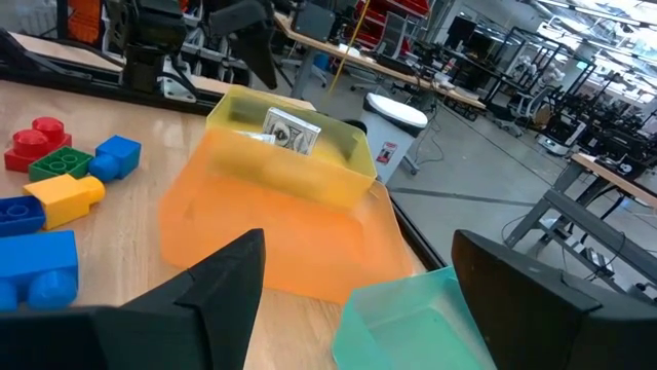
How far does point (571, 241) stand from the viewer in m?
2.494

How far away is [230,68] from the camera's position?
2.049m

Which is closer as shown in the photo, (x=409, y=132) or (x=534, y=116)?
(x=409, y=132)

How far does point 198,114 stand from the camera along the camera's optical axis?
0.571 metres

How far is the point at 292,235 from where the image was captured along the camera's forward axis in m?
0.412

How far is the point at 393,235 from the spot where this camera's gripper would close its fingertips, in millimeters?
287

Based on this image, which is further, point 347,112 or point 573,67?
point 573,67

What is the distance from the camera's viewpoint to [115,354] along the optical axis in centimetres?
4.1

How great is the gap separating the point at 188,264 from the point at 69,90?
0.361 meters

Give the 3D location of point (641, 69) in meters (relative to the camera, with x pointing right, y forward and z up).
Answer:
(4.018, 4.275, 1.528)

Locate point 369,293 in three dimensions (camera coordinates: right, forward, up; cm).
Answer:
(3.4, 29.2, -9.3)

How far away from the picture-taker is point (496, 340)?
0.277 ft

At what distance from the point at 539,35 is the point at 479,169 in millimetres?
2628

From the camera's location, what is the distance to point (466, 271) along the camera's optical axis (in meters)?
0.098

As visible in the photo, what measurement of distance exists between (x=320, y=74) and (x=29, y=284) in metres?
4.056

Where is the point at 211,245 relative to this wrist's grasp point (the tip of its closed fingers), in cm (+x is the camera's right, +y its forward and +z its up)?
(-11.7, 19.0, -3.3)

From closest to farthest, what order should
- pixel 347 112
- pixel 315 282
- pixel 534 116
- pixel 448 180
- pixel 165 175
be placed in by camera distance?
pixel 315 282 < pixel 165 175 < pixel 448 180 < pixel 347 112 < pixel 534 116

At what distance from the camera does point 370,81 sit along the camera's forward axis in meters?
4.752

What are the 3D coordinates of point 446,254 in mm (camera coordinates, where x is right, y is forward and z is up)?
(731, 2097, -420)

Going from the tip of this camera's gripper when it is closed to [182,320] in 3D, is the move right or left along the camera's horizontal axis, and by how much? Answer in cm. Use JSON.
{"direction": "left", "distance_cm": 3.6}

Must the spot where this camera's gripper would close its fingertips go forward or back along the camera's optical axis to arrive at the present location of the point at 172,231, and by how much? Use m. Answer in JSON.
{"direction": "forward", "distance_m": 0.179}

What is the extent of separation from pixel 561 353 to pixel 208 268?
0.075 m

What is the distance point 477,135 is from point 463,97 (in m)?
2.768

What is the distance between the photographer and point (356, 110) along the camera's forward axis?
12.171 ft

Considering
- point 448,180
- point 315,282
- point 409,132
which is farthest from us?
point 448,180

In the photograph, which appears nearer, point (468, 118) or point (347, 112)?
point (347, 112)

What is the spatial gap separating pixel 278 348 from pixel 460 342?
8.32 inches
